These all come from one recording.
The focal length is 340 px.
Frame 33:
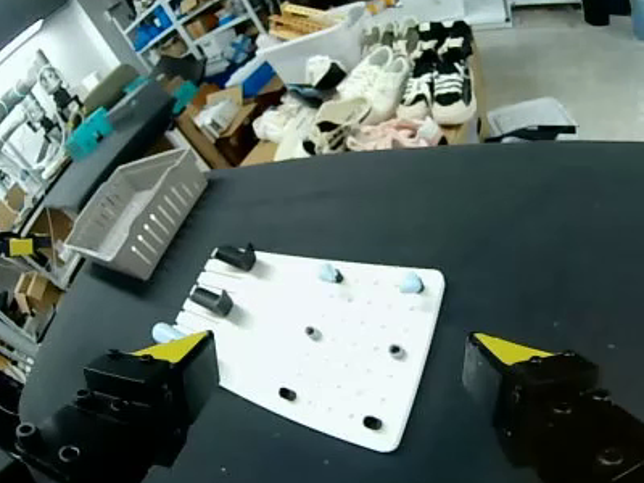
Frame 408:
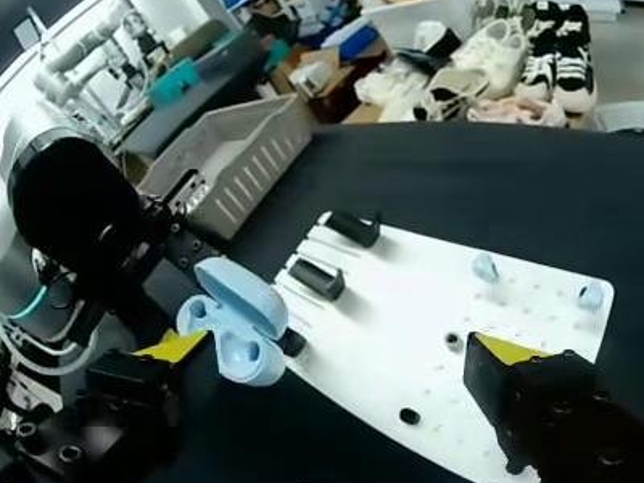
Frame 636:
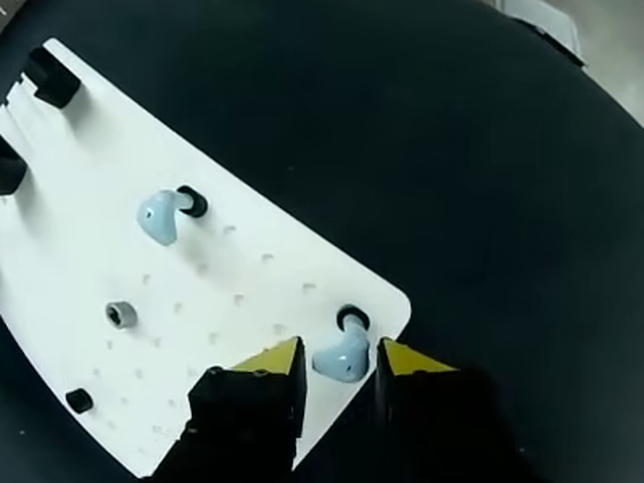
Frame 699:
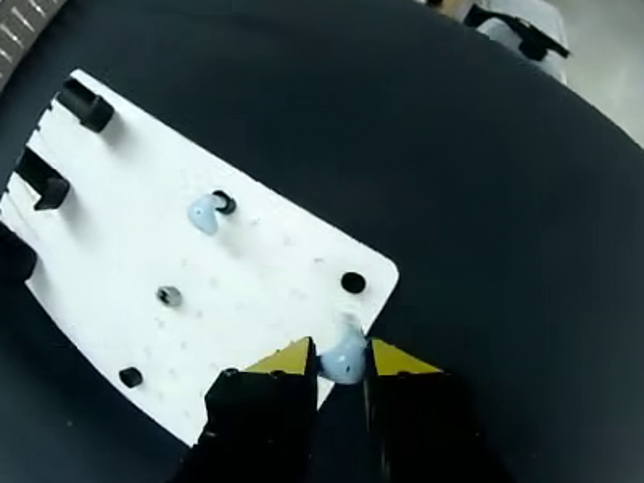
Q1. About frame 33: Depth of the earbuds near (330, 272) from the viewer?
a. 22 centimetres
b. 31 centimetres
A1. b.

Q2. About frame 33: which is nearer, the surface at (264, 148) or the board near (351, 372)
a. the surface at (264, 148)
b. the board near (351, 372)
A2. b.

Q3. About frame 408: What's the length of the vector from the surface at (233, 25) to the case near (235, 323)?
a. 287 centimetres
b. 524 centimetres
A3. b.

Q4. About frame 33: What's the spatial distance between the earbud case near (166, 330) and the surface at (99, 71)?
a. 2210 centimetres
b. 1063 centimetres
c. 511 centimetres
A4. c.

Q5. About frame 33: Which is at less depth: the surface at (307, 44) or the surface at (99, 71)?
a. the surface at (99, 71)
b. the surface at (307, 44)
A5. b.

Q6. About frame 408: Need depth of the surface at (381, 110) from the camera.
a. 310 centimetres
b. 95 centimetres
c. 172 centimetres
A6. b.

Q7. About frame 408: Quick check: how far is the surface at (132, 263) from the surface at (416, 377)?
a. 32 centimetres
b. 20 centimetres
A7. b.

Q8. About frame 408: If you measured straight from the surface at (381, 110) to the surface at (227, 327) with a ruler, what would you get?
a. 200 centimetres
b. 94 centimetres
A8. b.

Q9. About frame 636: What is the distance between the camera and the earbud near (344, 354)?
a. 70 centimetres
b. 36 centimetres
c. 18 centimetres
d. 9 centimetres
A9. d.

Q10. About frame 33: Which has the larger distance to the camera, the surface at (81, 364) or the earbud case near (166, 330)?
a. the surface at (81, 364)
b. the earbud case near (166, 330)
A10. a.

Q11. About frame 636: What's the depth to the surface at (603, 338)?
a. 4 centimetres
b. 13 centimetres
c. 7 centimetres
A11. b.

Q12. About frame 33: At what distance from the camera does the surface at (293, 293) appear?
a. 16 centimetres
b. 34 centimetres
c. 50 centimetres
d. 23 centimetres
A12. b.

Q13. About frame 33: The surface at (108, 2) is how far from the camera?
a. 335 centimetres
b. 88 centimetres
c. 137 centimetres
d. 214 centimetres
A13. a.

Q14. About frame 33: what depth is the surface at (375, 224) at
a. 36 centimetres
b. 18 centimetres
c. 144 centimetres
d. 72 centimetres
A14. a.

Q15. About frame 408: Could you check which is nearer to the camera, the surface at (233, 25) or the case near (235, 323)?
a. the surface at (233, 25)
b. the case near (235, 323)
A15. b.

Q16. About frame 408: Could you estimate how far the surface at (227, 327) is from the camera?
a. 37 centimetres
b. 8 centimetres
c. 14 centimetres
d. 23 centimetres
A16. c.

